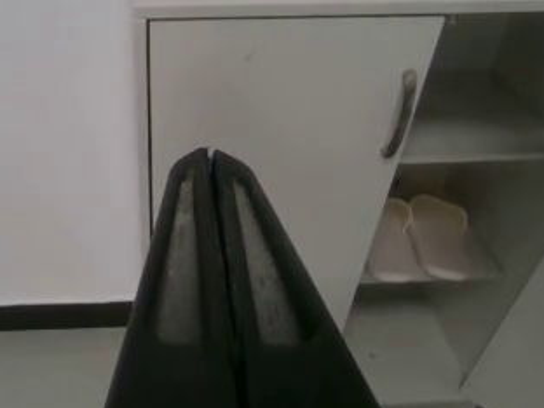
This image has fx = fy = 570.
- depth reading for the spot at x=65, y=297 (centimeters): 96
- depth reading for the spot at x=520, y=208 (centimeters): 76
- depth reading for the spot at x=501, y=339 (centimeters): 79
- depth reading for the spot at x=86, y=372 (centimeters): 95
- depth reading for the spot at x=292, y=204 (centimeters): 56
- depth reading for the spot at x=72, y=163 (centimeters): 78
